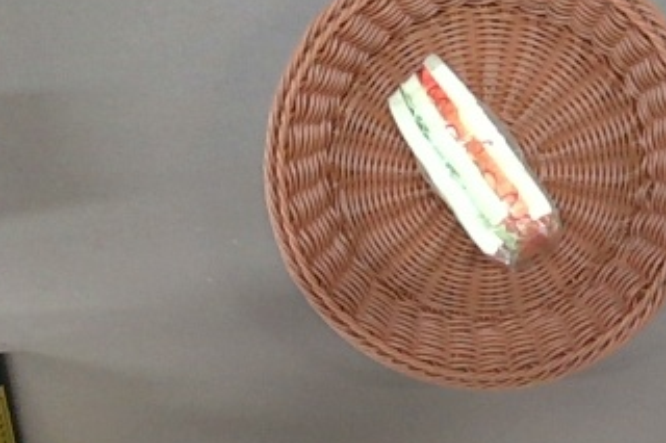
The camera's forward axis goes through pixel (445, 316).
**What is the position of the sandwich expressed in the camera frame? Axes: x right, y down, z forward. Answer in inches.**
(0.6, -3.7, 19.1)

